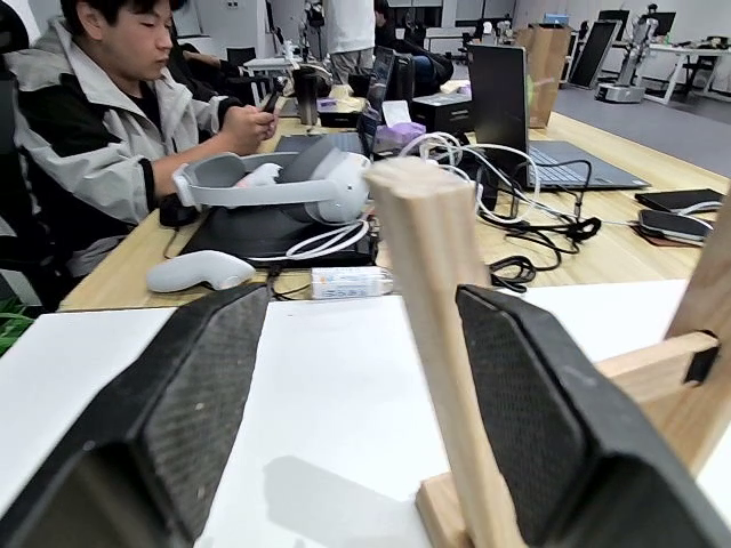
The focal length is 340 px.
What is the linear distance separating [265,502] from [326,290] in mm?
213

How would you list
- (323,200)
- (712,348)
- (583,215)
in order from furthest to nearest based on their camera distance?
(583,215), (323,200), (712,348)

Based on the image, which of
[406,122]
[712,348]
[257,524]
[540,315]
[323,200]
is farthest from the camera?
[406,122]

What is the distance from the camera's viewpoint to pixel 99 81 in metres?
0.660

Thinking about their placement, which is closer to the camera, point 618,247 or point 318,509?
point 318,509

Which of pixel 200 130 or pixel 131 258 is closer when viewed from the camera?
pixel 131 258

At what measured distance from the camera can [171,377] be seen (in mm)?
56

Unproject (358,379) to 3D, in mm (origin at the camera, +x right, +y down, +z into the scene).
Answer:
(-5, 89, 317)

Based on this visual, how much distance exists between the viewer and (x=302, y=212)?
48.3cm

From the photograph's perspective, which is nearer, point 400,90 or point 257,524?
point 257,524

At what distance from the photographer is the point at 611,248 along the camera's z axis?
0.513 metres

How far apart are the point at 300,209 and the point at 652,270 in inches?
19.01

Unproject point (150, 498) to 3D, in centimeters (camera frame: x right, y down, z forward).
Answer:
(-3.2, 3.3, 5.3)

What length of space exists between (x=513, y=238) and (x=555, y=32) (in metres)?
0.832

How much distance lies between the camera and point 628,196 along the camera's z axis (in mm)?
657

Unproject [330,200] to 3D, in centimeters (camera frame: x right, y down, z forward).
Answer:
(-4.4, -11.0, 46.1)

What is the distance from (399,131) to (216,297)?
0.886 m

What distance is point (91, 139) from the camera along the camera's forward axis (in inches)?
25.09

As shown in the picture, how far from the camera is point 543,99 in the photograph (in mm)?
1079

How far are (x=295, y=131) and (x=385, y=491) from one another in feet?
3.660

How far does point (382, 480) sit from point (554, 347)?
8.89 inches

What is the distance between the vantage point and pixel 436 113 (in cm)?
100.9

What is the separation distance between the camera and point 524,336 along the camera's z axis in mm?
65
